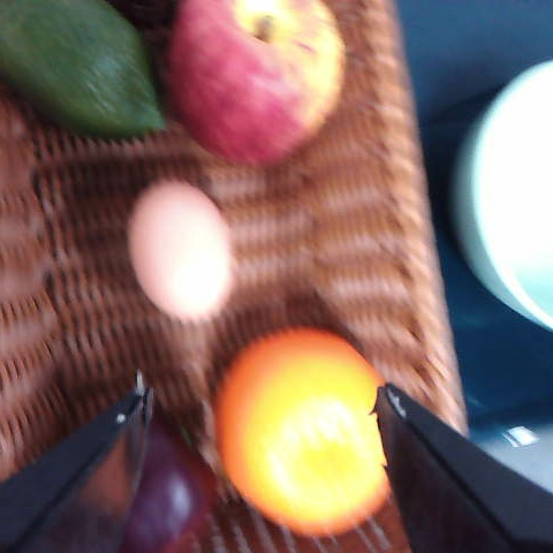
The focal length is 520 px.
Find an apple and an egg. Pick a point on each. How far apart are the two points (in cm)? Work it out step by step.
Apple: at (256, 63), depth ≈ 19.2 cm
Egg: at (179, 230), depth ≈ 21.4 cm
Offset across the image ≈ 6.7 cm
Depth offset = 21.4 - 19.2 = 2.2 cm
Total distance = √(offset across the image² + depth offset²) = √(6.7² + 2.2²) = 7.1 cm
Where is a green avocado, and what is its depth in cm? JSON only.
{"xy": [68, 54], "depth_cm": 19.3}
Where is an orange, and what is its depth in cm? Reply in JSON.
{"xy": [296, 429], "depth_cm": 20.4}
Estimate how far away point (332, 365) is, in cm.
21.4
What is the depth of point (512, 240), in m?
0.310
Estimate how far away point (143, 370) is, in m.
0.248
